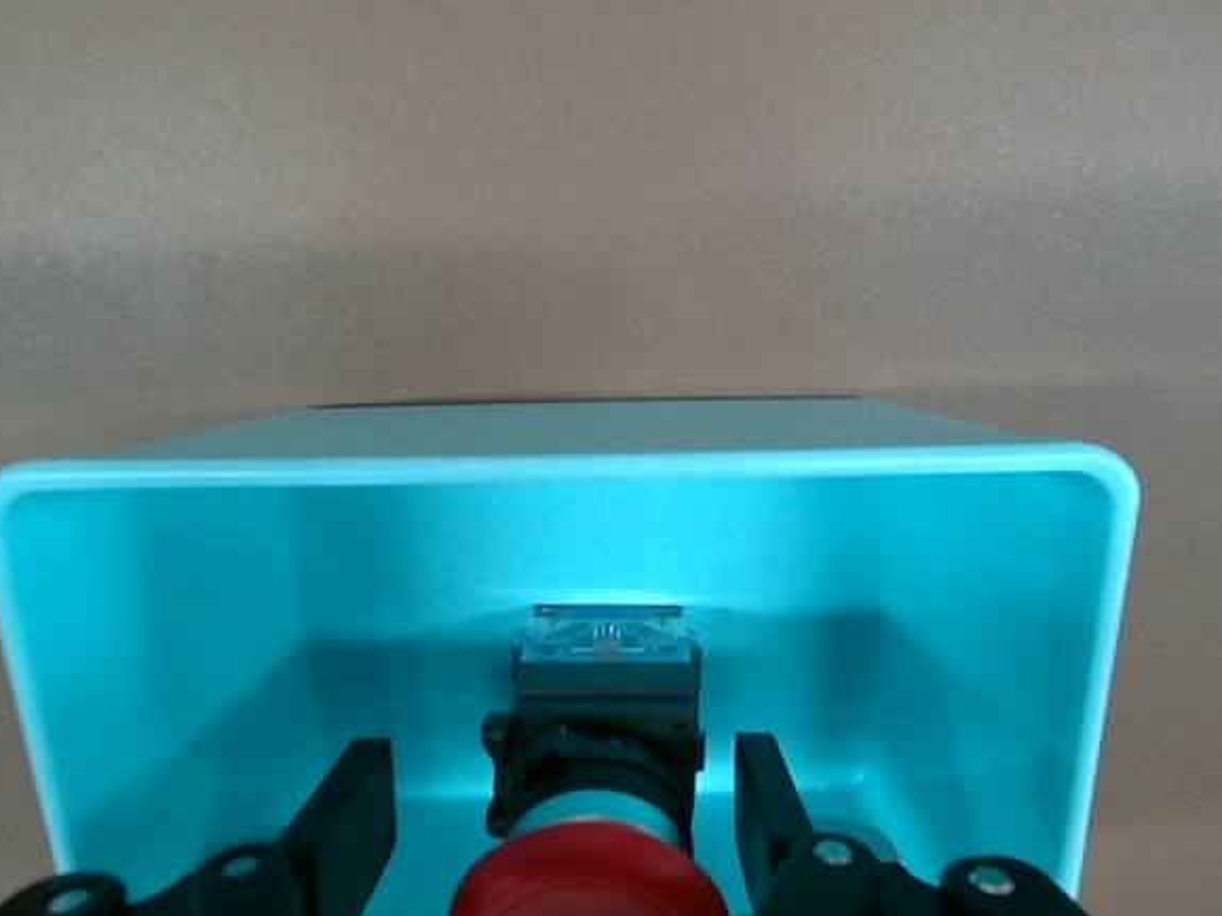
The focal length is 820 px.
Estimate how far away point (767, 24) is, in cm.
14.9
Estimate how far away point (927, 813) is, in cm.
15.4
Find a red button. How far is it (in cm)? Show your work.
Location: (589, 887)
Endpoints: (459, 890), (716, 890)
Apparent size = 716 - 459 = 257 px
Physical size ~ 3.3 cm
Depth = focal length * physical size / apparent size = 820 * 3.3 / 257 = 10.5 cm
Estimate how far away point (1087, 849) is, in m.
0.20
